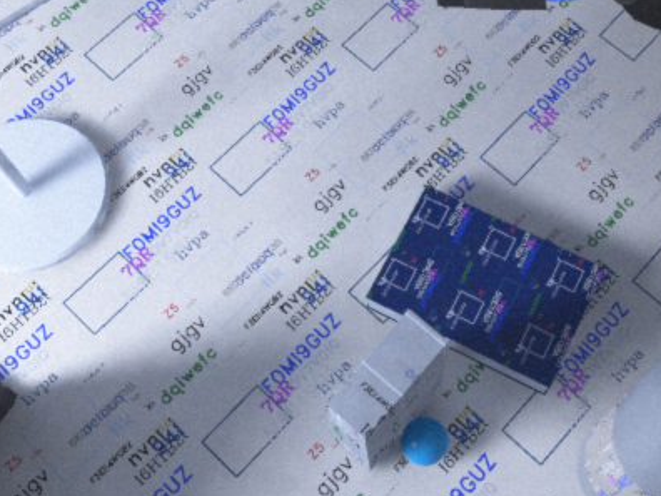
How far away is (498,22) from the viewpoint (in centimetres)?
100.1

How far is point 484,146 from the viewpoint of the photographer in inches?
37.67

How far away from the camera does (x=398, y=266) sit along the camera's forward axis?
2.918 feet

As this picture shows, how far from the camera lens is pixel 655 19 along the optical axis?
3.001 ft

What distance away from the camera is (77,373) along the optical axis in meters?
0.906

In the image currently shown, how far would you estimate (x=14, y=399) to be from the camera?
2.919 ft

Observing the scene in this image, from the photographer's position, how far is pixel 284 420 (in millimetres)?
882
